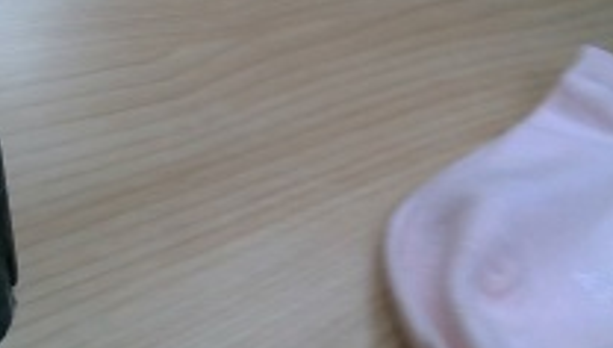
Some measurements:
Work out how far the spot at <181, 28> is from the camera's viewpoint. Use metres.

Roughly 0.226 m.

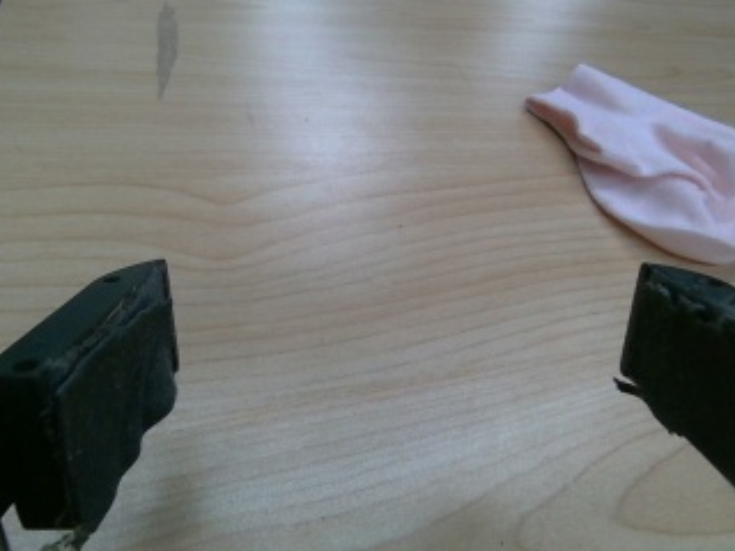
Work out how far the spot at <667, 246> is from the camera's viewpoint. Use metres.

Roughly 0.189 m.

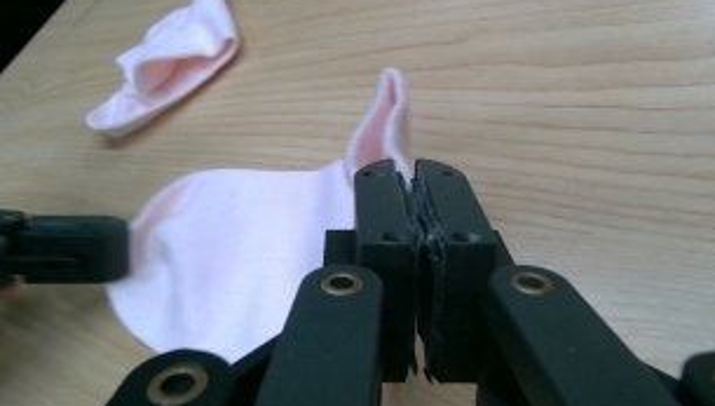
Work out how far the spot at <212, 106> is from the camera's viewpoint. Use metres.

Roughly 0.275 m.

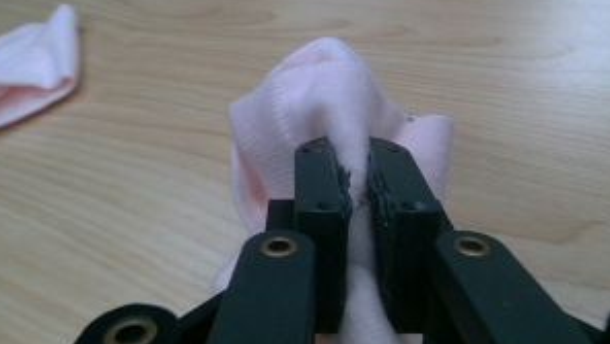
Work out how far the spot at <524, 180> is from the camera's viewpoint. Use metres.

Roughly 0.174 m.

